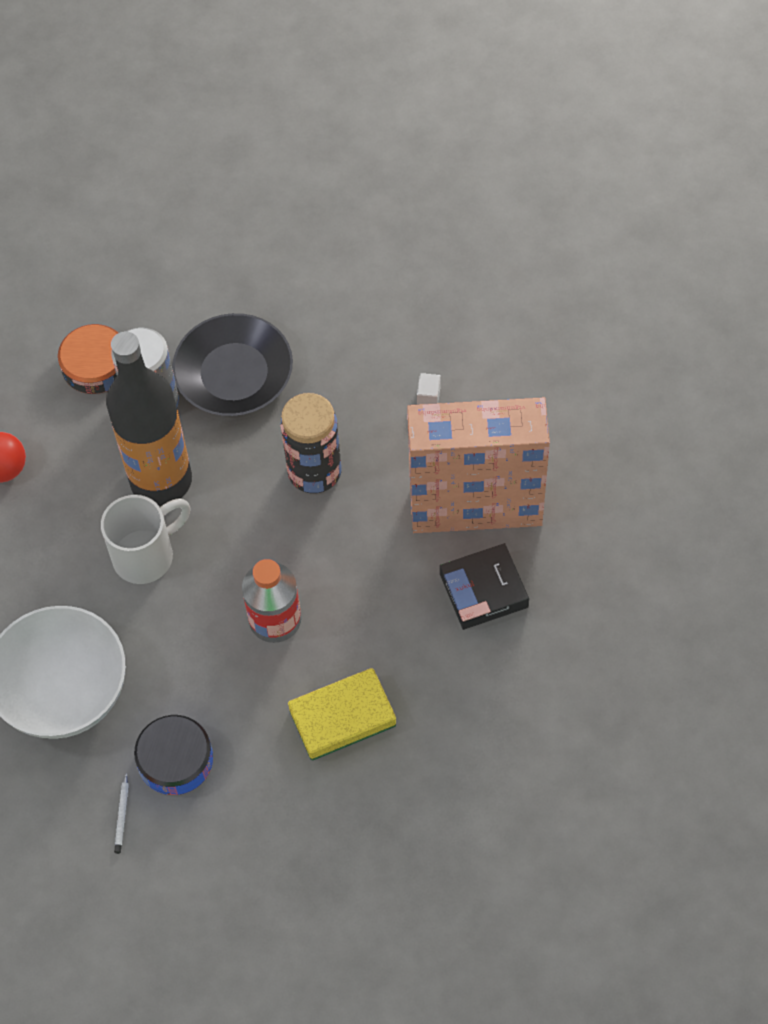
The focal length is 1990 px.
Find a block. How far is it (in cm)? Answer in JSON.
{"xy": [428, 389], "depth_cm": 240.8}
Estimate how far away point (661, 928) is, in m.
2.122
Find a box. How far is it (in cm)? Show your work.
Position in the image: (484, 586)
Endpoints: (450, 598), (518, 574)
Size in pixels = sqrt((518 - 450)^2 + (598 - 574)^2) = 72 px
True size ≈ 8.4 cm
Distance = focal length * true size / size in pixels = 1990 * 8.4 / 72 = 232.2 cm
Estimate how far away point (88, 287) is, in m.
2.528
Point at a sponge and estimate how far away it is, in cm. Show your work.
Position in the image: (342, 714)
Endpoints: (299, 731), (385, 696)
Size in pixels = sqrt((385 - 299)^2 + (731 - 696)^2) = 93 px
True size ≈ 10.4 cm
Distance = focal length * true size / size in pixels = 1990 * 10.4 / 93 = 222.5 cm
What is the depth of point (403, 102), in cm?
265.3
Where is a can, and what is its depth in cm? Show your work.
Position in the image: (173, 754)
Endpoints: (161, 717), (186, 792)
Size in pixels = sqrt((186 - 161)^2 + (792 - 717)^2) = 79 px
True size ≈ 8.9 cm
Distance = focal length * true size / size in pixels = 1990 * 8.9 / 79 = 224.2 cm
